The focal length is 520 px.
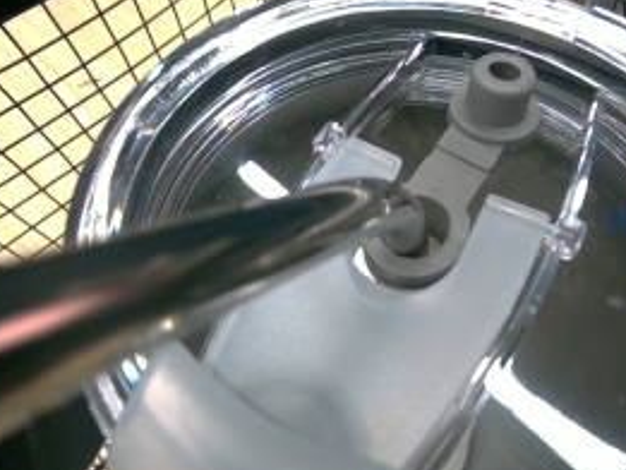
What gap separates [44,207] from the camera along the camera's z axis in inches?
12.11

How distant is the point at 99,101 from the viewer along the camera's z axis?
0.356 metres

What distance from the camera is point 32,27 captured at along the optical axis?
1.328ft

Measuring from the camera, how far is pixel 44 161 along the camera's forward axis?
331 mm

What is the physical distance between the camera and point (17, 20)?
16.15 inches

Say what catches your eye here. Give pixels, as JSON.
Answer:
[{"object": "metal straw", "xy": [111, 279]}, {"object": "grey rubber ring", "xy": [425, 245]}]
